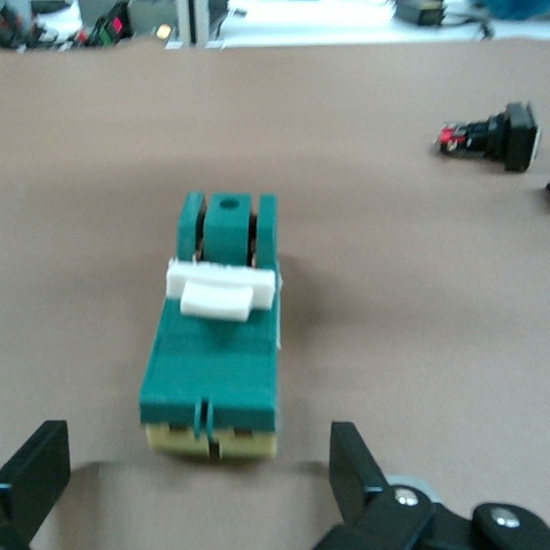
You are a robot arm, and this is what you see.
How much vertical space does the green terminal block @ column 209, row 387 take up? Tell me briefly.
The green terminal block @ column 209, row 387 stands 4.7 centimeters high.

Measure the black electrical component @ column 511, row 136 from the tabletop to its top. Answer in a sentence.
In this pose, the height of the black electrical component @ column 511, row 136 is 3.2 centimeters.

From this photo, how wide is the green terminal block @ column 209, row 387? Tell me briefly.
The green terminal block @ column 209, row 387 measures 4.3 centimeters across.

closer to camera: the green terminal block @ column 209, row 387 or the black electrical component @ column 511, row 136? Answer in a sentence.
When the green terminal block @ column 209, row 387 and the black electrical component @ column 511, row 136 are compared by distance to the camera, the closer is the green terminal block.

